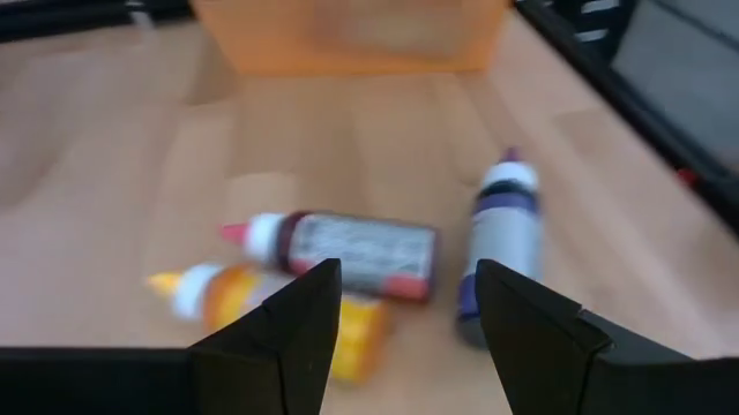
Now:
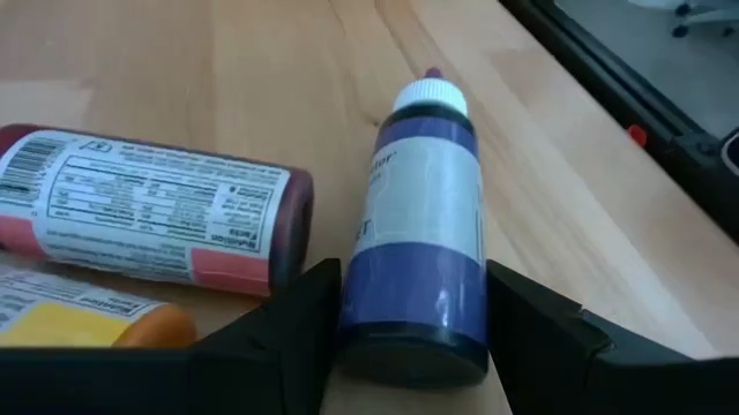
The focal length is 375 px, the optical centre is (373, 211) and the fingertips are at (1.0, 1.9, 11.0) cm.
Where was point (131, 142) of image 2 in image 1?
[348, 218]
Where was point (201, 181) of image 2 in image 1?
[387, 239]
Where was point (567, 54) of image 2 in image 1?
[628, 109]
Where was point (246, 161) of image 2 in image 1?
[407, 226]
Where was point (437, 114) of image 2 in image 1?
[511, 190]
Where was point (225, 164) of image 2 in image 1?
[398, 229]
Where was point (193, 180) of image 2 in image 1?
[383, 239]
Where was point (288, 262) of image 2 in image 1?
[432, 280]
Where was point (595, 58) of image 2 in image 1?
[650, 112]
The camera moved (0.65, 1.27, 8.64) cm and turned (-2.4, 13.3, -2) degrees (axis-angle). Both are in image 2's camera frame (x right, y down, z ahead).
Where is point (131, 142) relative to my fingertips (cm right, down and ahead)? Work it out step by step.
Match in image 1: (348, 218)
Lens distortion: small
Corrected for the turn = (348, 218) rotated by (2.4, -13.3, 2) degrees = (258, 200)
Shift in x = 258 - 131 = 127 px
Pixels from centre = 258 - 373 = -115 px
Depth = (focal length * move right - pixels from centre * move ahead) / shift = (375 * 0.65 - (-115) * 8.64) / 127 = (243.75 - (-993.6)) / 127 = 1237.35 / 127 = 9.7 cm
Right of the camera = (x - centre x) * depth / focal length = (131 - 373) * 9.7 / 375 = -6.3 cm
Down from the camera = (y - centre y) * depth / focal length = (142 - 211) * 9.7 / 375 = -1.8 cm
Offset = (right, down, depth) - fingertips = (-6.3, -1.8, 9.7) - (1.0, 1.9, 11.0) = (-7.3, -3.7, -1.3) cm
If I closed now, would that point be between the fingertips? no
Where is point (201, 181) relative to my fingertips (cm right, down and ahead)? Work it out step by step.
Match in image 1: (387, 239)
Lens distortion: small
Corrected for the turn = (387, 239) rotated by (2.4, -13.3, 2) degrees = (298, 222)
Shift in x = 298 - 201 = 97 px
Pixels from centre = 298 - 373 = -75 px
Depth = (focal length * move right - pixels from centre * move ahead) / shift = (375 * 0.65 - (-75) * 8.64) / 97 = (243.75 - (-648)) / 97 = 891.75 / 97 = 9.2 cm
Right of the camera = (x - centre x) * depth / focal length = (201 - 373) * 9.2 / 375 = -4.2 cm
Down from the camera = (y - centre y) * depth / focal length = (181 - 211) * 9.2 / 375 = -0.7 cm
Offset = (right, down, depth) - fingertips = (-4.2, -0.7, 9.2) - (1.0, 1.9, 11.0) = (-5.2, -2.6, -1.8) cm
If I closed now, would that point be between the fingertips? no
